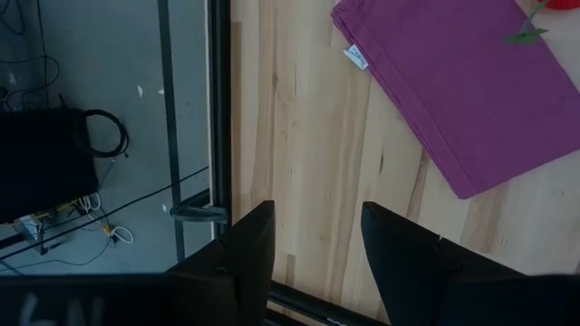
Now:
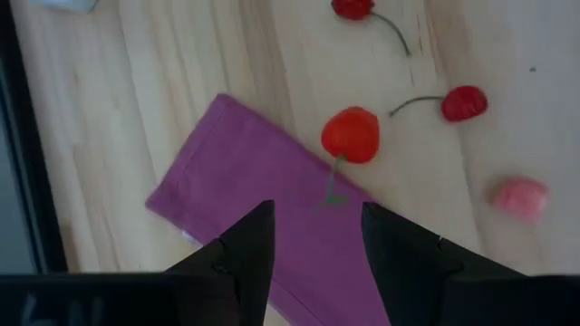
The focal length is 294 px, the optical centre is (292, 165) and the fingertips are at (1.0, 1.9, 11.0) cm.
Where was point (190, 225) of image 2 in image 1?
[363, 40]
